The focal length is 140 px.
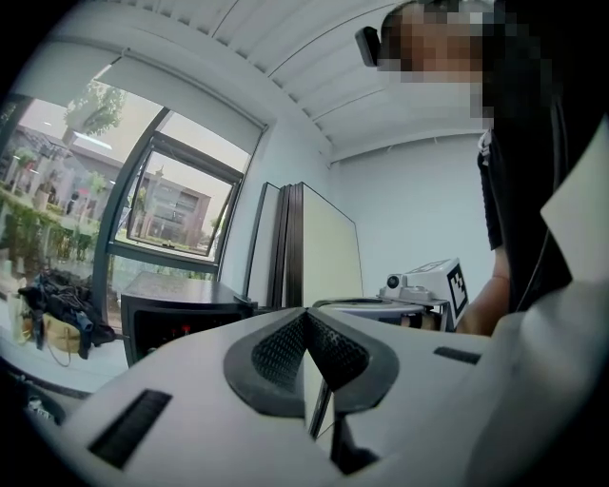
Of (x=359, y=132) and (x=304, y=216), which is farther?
(x=359, y=132)

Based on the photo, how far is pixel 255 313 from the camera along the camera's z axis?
1.316 ft

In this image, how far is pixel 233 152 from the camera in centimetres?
118.2

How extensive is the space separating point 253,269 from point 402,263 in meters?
1.27

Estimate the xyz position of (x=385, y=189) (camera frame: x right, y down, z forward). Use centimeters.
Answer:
(88.9, -56.9, 141.5)

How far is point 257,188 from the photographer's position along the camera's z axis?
1060 millimetres

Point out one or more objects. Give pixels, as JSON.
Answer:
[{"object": "fridge", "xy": [176, 319]}]

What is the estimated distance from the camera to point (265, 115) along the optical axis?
1180mm

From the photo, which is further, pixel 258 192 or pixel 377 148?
pixel 377 148

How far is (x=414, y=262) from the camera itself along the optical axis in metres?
1.11

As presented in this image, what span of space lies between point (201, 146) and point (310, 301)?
4.916 ft

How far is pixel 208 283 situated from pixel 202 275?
0.63m

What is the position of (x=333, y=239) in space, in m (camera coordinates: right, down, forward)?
(0.221, -0.016, 1.104)

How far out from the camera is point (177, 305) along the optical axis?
0.28 m

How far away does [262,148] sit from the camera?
3.904ft

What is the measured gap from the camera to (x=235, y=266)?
93.5 cm

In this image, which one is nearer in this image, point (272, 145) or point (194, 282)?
point (194, 282)

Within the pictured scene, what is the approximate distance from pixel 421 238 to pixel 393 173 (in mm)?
789
